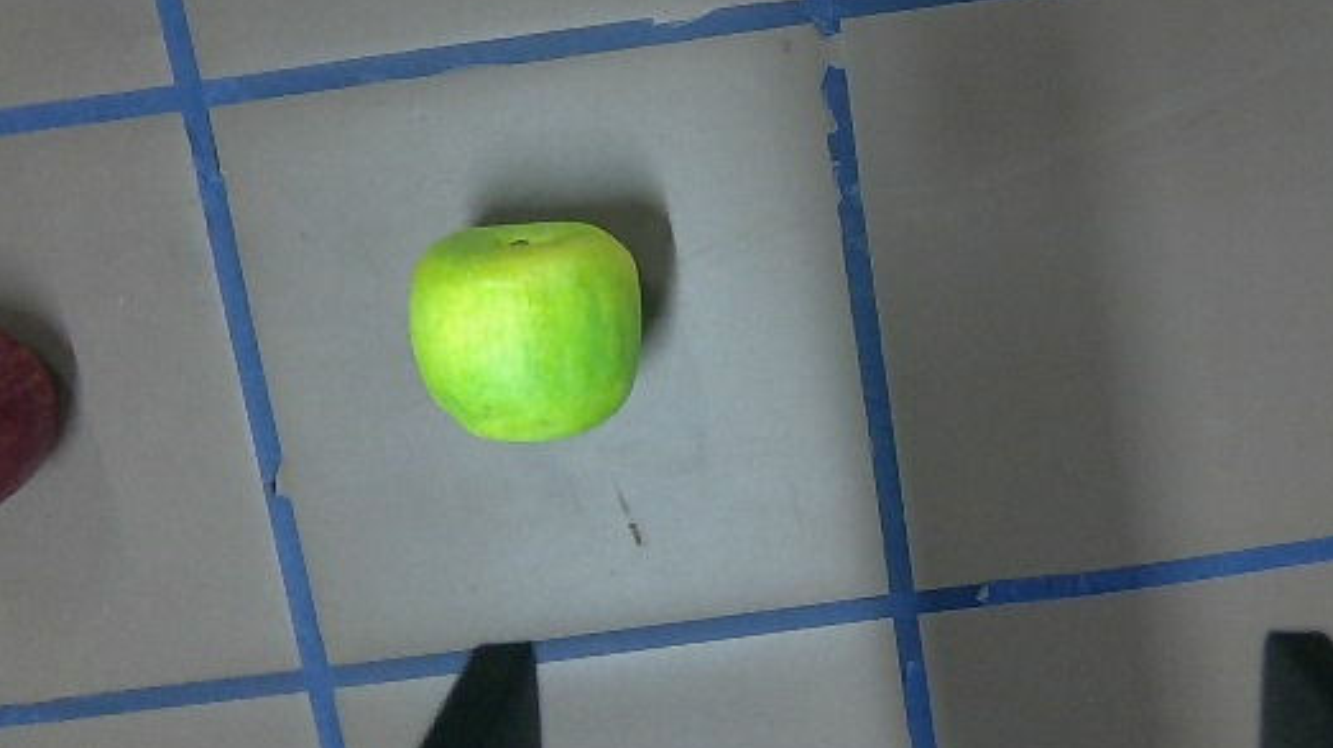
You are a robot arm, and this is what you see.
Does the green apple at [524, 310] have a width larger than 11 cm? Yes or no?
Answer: No.
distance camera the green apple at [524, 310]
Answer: 38.0 cm.
